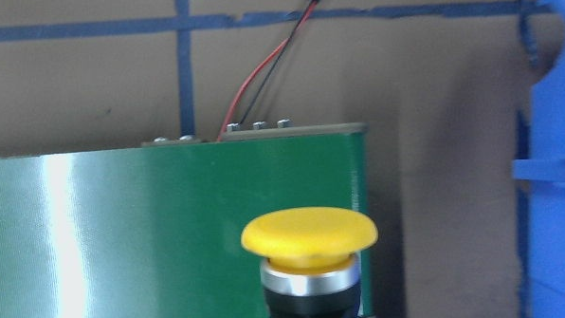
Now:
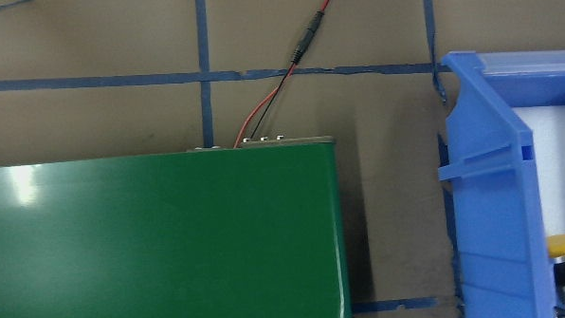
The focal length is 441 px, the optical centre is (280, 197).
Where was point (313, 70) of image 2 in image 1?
[340, 12]
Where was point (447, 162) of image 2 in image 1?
[528, 152]
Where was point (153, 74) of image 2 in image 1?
[110, 19]
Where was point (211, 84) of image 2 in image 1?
[192, 34]
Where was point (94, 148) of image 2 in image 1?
[35, 125]
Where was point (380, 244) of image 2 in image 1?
[421, 264]
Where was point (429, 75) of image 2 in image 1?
[514, 19]
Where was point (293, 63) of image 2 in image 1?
[311, 1]
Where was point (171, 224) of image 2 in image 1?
[121, 252]
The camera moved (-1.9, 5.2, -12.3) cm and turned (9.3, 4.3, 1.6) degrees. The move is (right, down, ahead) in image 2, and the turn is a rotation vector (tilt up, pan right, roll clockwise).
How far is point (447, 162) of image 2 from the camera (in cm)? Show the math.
In image 1: (528, 152)
Lens distortion: small
Corrected for the turn = (528, 152) rotated by (-9.3, -4.3, -1.6) degrees = (485, 218)
Disparity in y = 218 - 162 = 56 px
Pixels from centre = 218 - 197 = 21 px
Depth = (focal length · move down - pixels from centre · move ahead) / disparity = (441 · 5.2 - 21 · (-12.3)) / 56 = (2293.2 - (-258.3)) / 56 = 2551.5 / 56 = 45.6 cm
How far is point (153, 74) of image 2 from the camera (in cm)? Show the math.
In image 1: (110, 19)
Lens distortion: small
Corrected for the turn = (110, 19) rotated by (-9.3, -4.3, -1.6) degrees = (76, 99)
Disparity in x = 76 - 153 = -77 px
Pixels from centre = 76 - 280 = -204 px
Depth = (focal length · move right - pixels from centre · move ahead) / disparity = (441 · (-1.9) - (-204) · (-12.3)) / (-77) = (-837.9 - 2509.2) / (-77) = -3347.1 / (-77) = 43.5 cm
